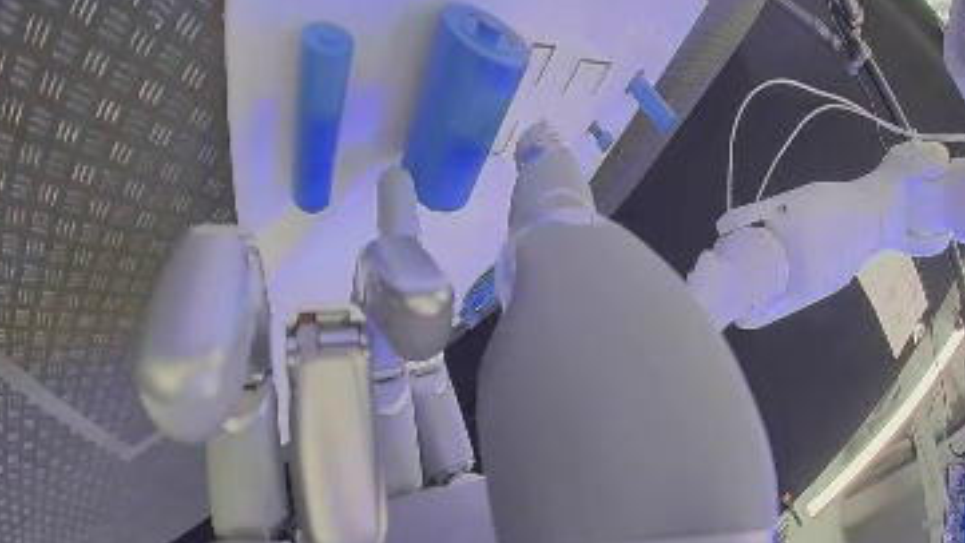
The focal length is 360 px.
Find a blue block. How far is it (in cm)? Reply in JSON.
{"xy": [322, 49], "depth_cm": 8.1}
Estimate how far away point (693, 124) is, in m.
0.723
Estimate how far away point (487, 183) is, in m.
0.228
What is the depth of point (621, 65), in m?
0.244
